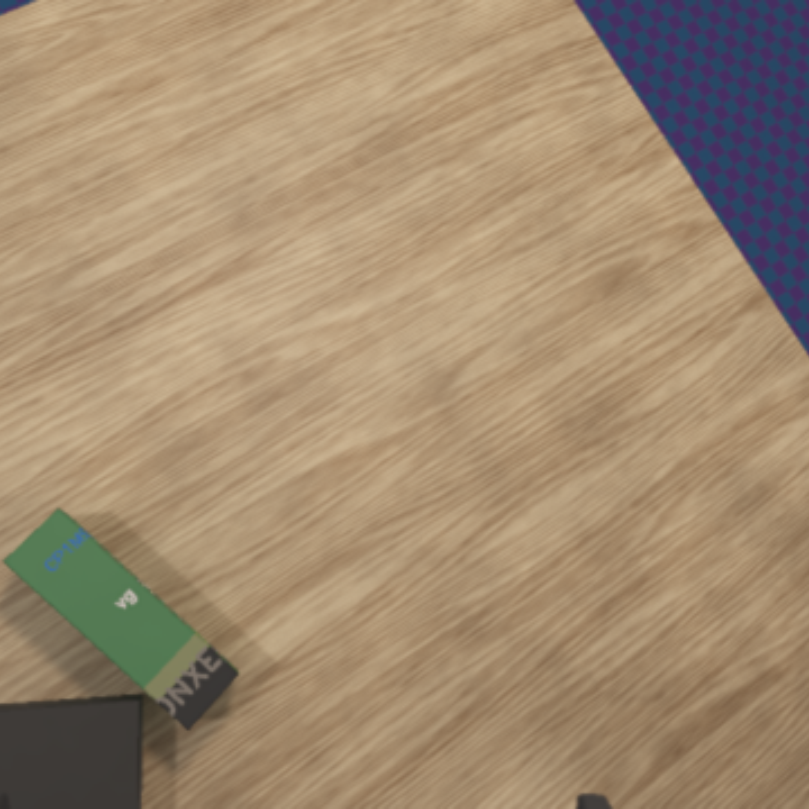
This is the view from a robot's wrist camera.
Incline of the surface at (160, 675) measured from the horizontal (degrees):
0
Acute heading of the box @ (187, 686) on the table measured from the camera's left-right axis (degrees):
42
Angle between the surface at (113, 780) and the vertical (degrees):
90
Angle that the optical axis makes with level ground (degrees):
73
